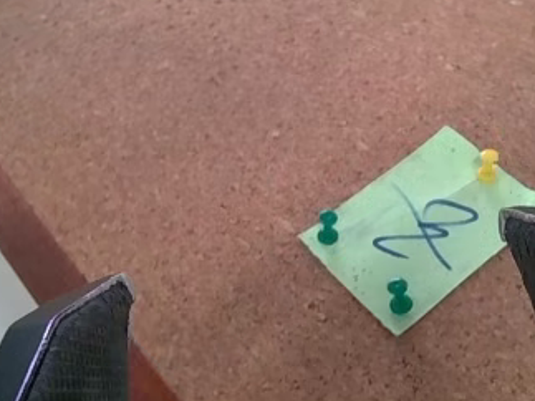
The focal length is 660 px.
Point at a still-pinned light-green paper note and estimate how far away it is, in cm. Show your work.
Location: (419, 226)
Opposite edges: (386, 174), (471, 274)
Size in the image = √((471 - 386)² + (274 - 174)²) = 131 px
Real size ≈ 5.3 cm
Depth = focal length · real size / size in the image = 660 · 5.3 / 131 = 26.7 cm
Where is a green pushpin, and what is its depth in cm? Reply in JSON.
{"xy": [401, 304], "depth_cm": 23.5}
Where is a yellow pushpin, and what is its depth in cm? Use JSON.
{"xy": [489, 158], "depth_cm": 26.6}
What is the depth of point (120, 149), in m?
0.272
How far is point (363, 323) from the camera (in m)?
0.231
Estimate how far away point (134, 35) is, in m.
0.312
